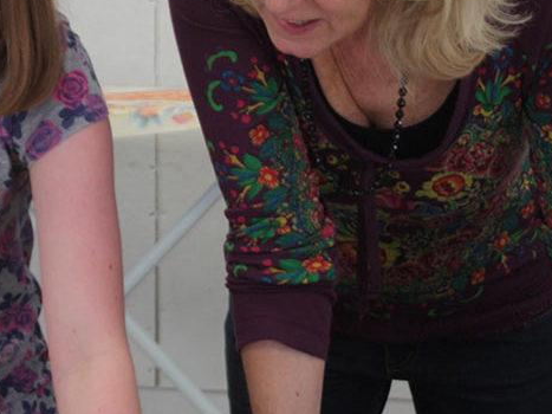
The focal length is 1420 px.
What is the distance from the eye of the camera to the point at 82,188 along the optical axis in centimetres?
105

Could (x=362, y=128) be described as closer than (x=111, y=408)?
No

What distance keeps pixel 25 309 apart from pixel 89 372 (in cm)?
14

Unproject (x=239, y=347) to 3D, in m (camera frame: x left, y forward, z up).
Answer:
(0.03, 1.17, -0.11)

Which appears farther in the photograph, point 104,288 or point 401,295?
point 401,295

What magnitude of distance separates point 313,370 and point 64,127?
0.96ft

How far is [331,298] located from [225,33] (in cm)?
24

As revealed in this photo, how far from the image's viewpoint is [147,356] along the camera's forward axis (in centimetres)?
270

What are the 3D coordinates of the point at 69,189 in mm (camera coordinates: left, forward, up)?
(152, 1046, 13)

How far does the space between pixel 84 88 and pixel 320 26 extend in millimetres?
185

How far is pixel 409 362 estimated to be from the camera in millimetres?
1371

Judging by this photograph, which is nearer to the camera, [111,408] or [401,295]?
[111,408]

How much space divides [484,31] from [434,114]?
135 millimetres

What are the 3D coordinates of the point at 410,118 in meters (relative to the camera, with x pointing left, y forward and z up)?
(-0.11, 1.21, 0.08)

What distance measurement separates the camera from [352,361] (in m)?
1.36

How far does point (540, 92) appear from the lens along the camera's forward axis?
1157 mm

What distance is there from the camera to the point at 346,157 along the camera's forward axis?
1.22 m

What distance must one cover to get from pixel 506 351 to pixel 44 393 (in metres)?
0.45

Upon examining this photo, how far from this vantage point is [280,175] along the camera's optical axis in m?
1.15

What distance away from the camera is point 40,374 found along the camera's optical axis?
3.80ft

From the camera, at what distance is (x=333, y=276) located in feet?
3.85
